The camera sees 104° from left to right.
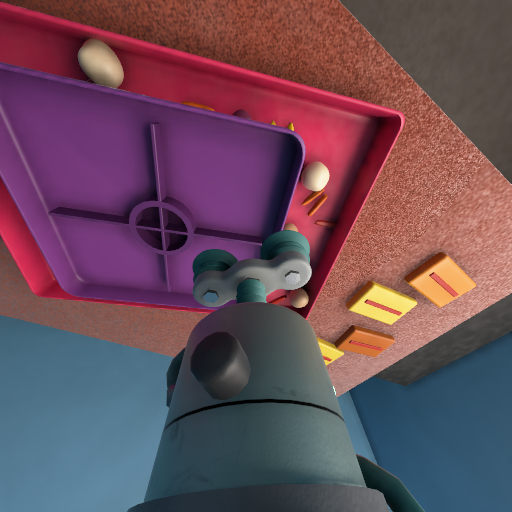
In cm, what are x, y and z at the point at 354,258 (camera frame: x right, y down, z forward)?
(25.4, 0.6, 50.8)

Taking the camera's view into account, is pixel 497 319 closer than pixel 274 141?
No

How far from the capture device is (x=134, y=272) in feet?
1.451

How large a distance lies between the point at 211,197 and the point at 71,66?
26.5 centimetres

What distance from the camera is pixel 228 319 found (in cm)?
6.3

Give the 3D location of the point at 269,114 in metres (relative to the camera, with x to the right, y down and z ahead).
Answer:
(0.023, -0.236, 0.329)

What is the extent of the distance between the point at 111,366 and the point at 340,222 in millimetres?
1092

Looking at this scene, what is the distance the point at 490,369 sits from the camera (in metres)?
0.933

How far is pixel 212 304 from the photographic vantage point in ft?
0.393

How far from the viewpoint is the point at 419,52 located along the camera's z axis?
813mm

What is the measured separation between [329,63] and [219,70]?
172 millimetres

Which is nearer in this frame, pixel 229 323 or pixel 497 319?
pixel 229 323

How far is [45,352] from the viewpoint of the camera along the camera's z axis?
0.800 metres

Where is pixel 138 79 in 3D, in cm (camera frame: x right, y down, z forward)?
(-17.8, -26.7, 29.9)

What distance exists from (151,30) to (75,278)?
0.473 meters

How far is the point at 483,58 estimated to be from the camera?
32.74 inches

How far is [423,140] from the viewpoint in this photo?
0.366 m

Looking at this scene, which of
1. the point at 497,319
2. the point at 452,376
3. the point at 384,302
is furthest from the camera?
the point at 452,376

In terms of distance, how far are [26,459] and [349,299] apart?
1094 millimetres

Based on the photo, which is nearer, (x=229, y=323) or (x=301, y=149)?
(x=229, y=323)

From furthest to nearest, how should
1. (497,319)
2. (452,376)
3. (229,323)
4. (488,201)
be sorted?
(452,376) → (497,319) → (488,201) → (229,323)

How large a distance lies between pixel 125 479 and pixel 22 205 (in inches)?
35.78

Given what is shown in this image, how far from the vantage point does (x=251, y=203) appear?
35.5 cm
